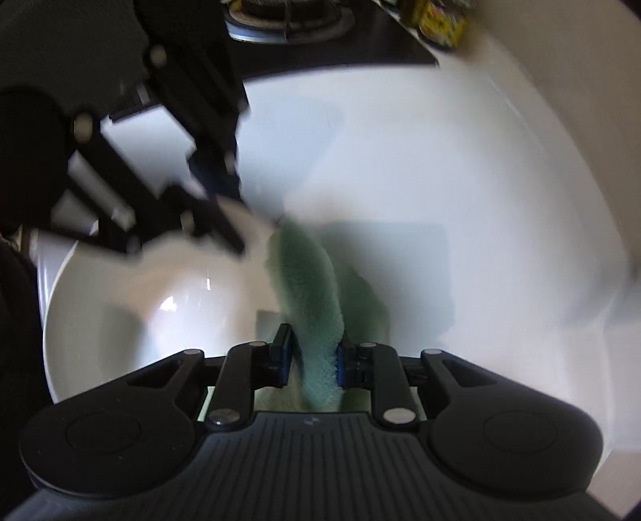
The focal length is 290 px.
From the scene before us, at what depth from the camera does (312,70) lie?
0.997 feet

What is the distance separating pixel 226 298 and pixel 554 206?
0.396 metres

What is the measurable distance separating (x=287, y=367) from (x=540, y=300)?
11.50 inches

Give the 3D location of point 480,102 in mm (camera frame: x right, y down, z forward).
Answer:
(236, -223, 328)

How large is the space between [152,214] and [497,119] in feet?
1.380

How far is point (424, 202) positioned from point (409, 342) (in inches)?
5.12

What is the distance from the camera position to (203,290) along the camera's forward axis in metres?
0.208

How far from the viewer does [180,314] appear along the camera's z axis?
202 mm

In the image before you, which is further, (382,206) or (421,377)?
(382,206)

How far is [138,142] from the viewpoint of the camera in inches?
9.94

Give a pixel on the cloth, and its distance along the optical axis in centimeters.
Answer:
[316, 304], 12.5 centimeters

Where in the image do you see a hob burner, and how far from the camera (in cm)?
(289, 24), 30.1 cm

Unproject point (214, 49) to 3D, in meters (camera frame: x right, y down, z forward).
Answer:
(-0.053, -0.116, 0.127)

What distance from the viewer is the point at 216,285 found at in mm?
207

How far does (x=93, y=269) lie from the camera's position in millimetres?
155

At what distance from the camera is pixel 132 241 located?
13.3 centimetres

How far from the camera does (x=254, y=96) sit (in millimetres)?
282

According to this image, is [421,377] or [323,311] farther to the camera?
[323,311]
